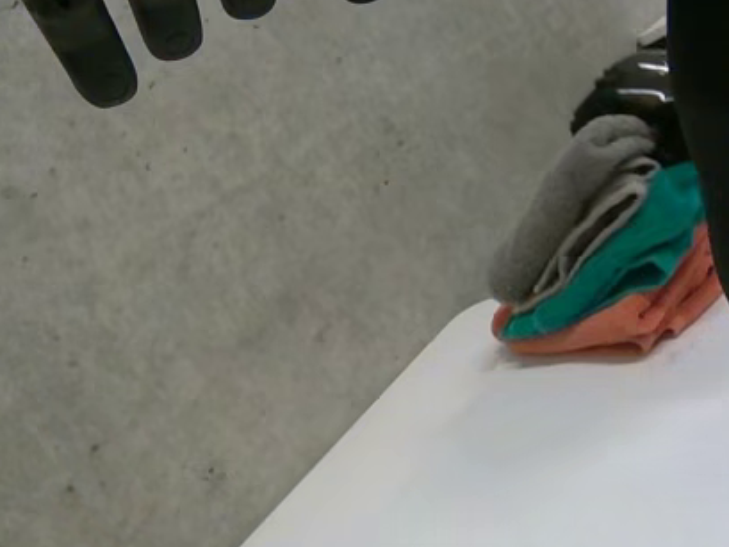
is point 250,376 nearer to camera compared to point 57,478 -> no
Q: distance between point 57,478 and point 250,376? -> 8.4 inches
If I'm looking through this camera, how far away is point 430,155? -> 40.7 inches
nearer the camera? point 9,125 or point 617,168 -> point 617,168
